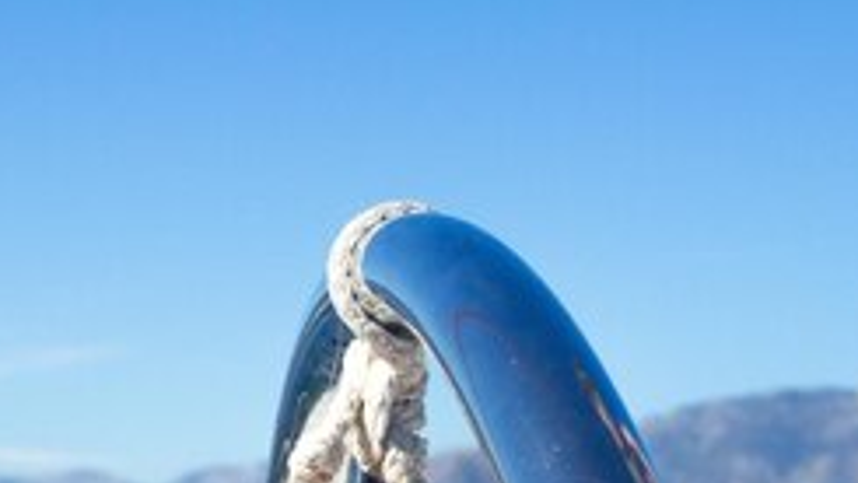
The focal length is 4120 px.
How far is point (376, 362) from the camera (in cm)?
109.4
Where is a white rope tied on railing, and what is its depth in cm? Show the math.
Position in the image: (369, 379)
Edges: (369, 208), (369, 474)
Span in pixels = 474 - 208 = 266 px
Actual span ≈ 7.1 cm
Depth = focal length × actual span / span in pixels = 4120 × 7.1 / 266 = 110.0 cm
